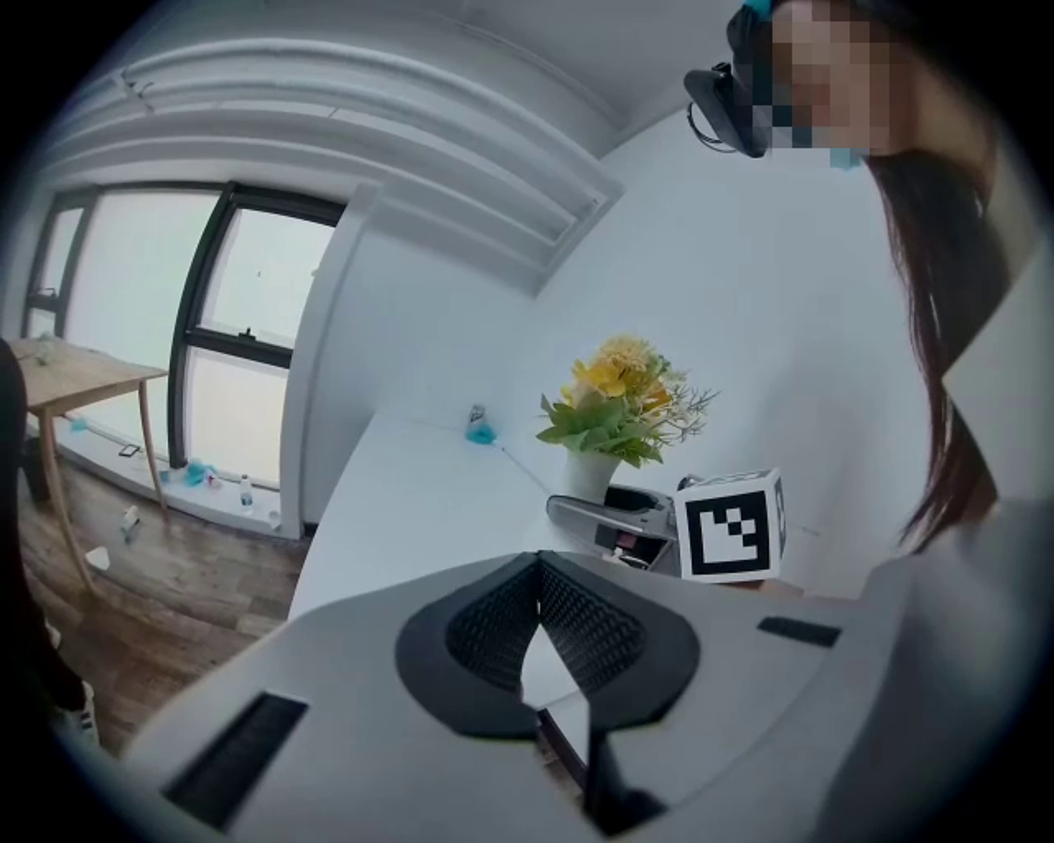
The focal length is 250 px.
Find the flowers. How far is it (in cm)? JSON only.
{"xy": [623, 405], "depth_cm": 19.8}
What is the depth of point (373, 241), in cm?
77.9
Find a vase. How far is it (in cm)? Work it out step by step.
Position in the image: (592, 476)
Edge pixels: (565, 468), (608, 481)
Size in the image = sqrt((608 - 565)^2 + (481 - 468)^2) = 45 px
Actual size ≈ 4.1 cm
Distance = focal length * actual size / size in the image = 250 * 4.1 / 45 = 22.8 cm
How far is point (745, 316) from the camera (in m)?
0.374
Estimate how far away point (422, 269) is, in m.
0.903
